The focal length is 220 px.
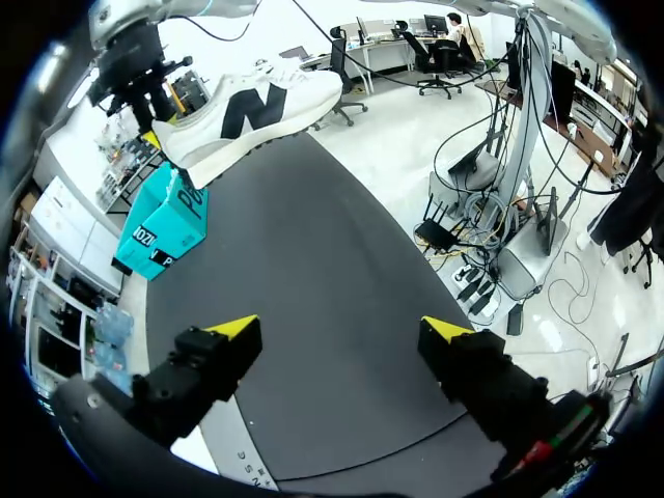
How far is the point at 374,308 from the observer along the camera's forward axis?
31.6cm

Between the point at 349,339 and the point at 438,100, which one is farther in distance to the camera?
the point at 438,100

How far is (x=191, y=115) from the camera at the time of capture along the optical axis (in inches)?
7.29

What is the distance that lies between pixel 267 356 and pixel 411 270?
0.27 metres

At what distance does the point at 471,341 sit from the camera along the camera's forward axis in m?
0.07

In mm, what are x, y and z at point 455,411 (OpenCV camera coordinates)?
(164, 230, 200)

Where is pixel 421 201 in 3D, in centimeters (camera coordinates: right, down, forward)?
(56.2, -28.0, 135.5)

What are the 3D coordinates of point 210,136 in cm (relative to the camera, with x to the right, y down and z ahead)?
(-15.4, -13.1, 21.0)

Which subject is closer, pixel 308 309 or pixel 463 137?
pixel 308 309

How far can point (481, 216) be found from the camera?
95.5 cm

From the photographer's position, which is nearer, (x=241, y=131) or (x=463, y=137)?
(x=241, y=131)

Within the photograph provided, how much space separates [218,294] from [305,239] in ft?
0.73

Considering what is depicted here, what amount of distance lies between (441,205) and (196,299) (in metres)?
1.13

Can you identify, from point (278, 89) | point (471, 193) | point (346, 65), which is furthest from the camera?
point (346, 65)

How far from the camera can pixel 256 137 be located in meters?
0.25

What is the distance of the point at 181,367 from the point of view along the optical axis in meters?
0.05

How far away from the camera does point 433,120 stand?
72.86 inches

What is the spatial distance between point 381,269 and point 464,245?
2.660ft

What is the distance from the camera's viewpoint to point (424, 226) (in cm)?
107.5

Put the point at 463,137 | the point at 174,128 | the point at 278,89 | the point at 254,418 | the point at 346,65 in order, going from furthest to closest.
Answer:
the point at 346,65 → the point at 463,137 → the point at 254,418 → the point at 278,89 → the point at 174,128

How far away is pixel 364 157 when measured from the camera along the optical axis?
1.75 meters

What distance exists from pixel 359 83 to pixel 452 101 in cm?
160.2

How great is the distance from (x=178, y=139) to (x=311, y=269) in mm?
295
